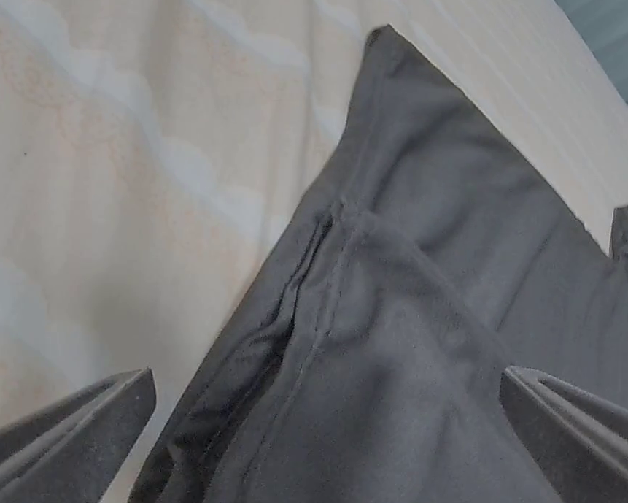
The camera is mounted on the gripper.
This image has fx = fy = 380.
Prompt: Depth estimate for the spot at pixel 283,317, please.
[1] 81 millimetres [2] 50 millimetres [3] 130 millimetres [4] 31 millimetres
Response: 3

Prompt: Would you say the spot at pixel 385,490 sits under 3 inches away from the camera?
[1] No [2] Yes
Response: 1

